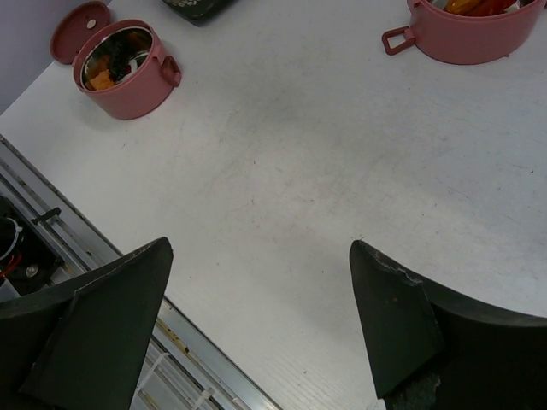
> distance camera point x=432, y=75
(Unit: cm)
42.0 cm
> Point x=271, y=315 is how far from point x=432, y=75 in cm?
35.5 cm
> Quick one: point x=21, y=143 nearer the lens than point x=116, y=313?
Nope
> Tell me which of point x=197, y=216 and point x=216, y=64 sits nearer to the lens.
Point x=197, y=216
> Which one is more distant from the lens: point x=120, y=49 or point x=271, y=315?
Point x=120, y=49
